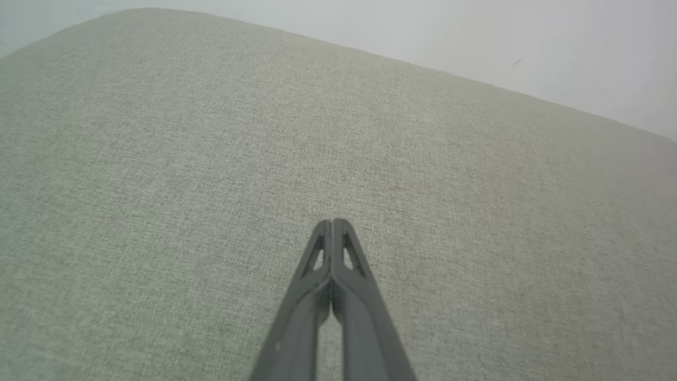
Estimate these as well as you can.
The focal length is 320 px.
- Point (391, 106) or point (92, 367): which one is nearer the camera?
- point (92, 367)
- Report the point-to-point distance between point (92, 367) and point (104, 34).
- approx. 33 centimetres
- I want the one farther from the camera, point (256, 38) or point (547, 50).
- point (547, 50)
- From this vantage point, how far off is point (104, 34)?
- approx. 31 centimetres
